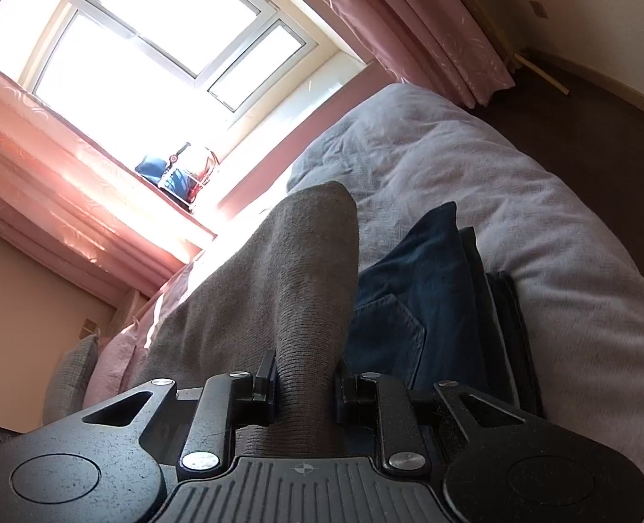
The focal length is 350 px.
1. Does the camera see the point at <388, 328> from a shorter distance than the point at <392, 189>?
yes
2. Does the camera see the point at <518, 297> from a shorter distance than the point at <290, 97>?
yes
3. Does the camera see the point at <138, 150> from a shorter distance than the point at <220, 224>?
no
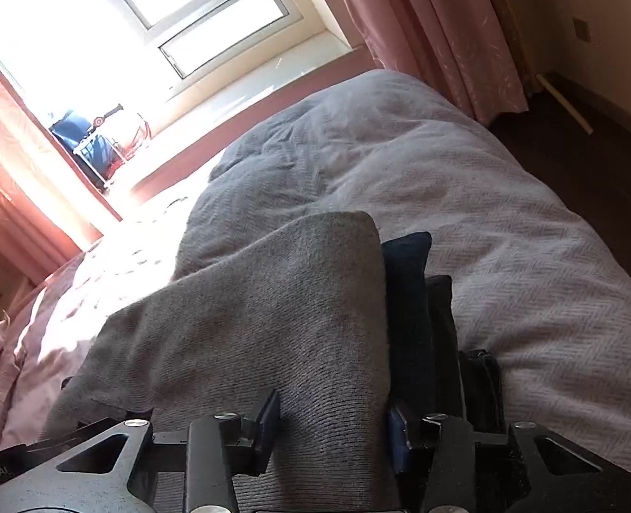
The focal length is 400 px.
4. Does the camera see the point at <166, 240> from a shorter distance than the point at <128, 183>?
yes
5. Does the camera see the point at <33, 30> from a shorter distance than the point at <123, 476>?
no
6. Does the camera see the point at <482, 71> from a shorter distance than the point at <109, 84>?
yes
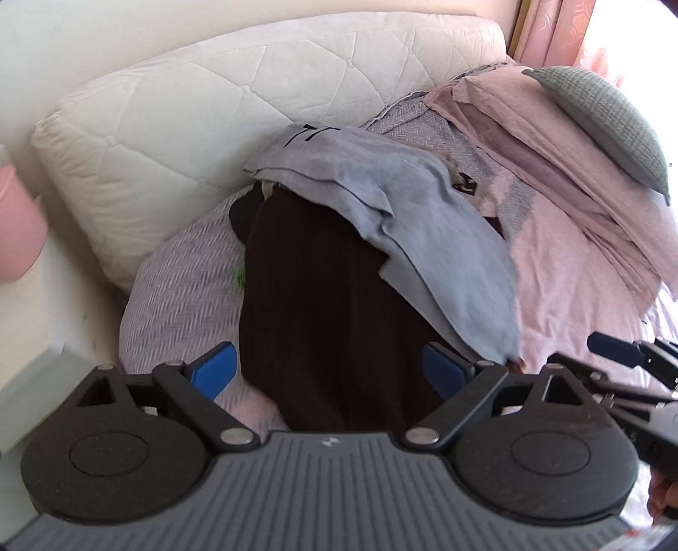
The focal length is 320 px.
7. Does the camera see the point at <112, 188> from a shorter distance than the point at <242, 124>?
yes
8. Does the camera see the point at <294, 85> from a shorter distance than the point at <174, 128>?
no
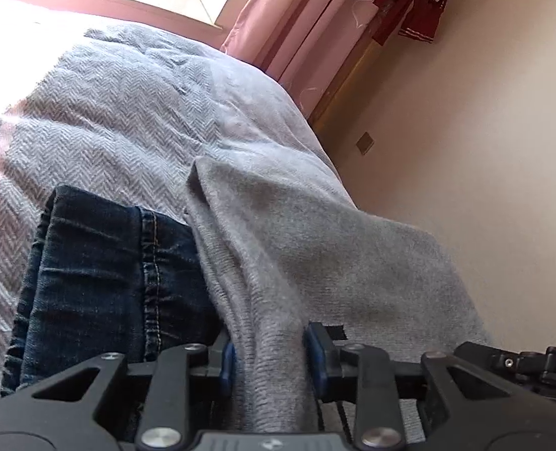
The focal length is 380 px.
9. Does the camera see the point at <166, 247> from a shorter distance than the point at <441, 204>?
yes
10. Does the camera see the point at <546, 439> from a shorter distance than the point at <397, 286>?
yes
